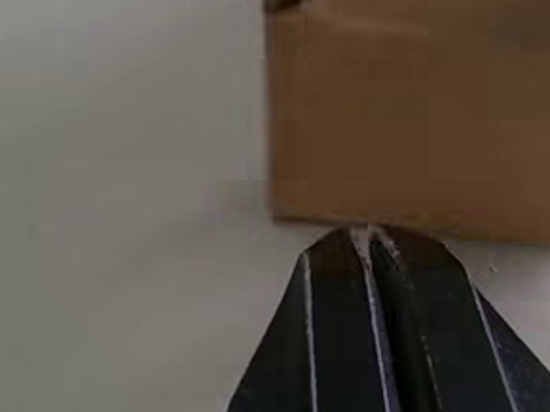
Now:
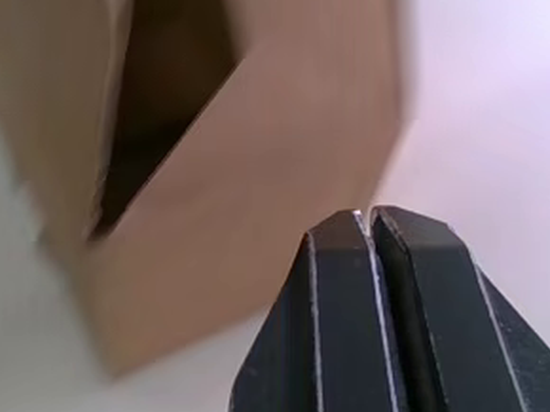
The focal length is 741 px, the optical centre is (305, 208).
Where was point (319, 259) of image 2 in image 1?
on the gripper
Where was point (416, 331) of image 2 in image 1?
on the gripper
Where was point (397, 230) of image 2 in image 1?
on the gripper
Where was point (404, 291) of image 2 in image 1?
on the gripper
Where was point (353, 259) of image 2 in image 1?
on the gripper
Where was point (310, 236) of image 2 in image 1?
on the gripper
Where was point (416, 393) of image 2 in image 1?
on the gripper
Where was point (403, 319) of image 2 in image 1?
on the gripper
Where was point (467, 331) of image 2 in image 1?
on the gripper
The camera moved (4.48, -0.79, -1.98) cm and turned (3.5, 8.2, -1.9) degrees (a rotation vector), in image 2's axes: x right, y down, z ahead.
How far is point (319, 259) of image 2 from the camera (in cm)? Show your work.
Same point in image 1: it moves with the camera, so can't triangulate
Estimated depth ~ 7.6 cm
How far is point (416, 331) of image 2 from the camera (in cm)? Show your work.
Same point in image 1: it moves with the camera, so can't triangulate
Estimated depth ~ 6.8 cm
